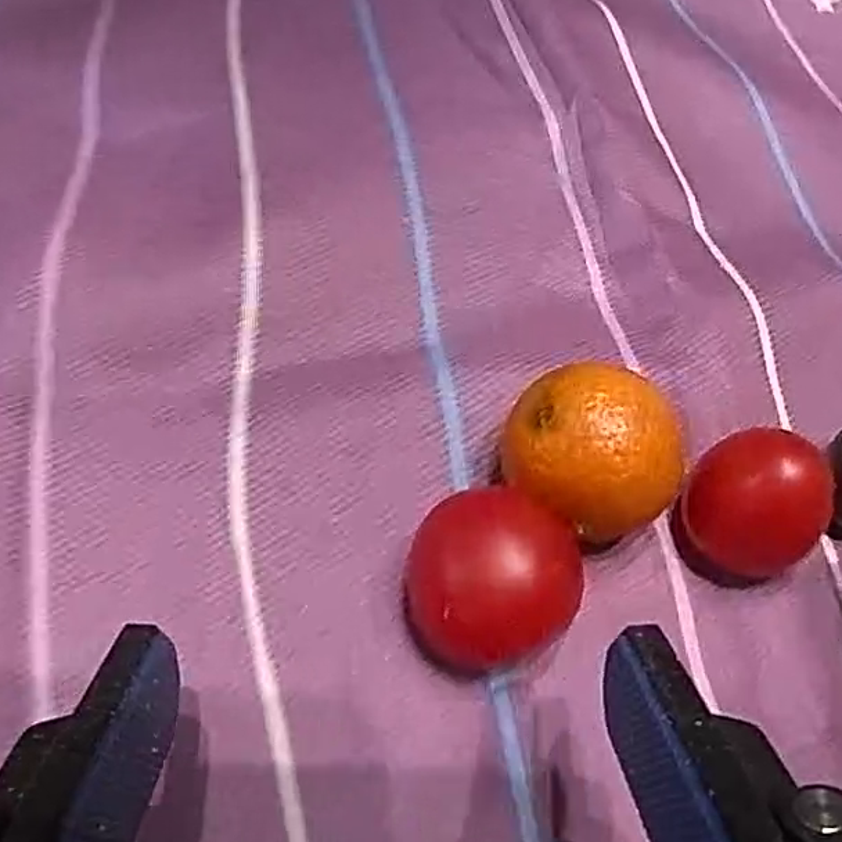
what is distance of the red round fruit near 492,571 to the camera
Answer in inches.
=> 5.6 inches or so.
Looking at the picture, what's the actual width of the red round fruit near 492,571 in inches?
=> It's about 1.2 inches across.
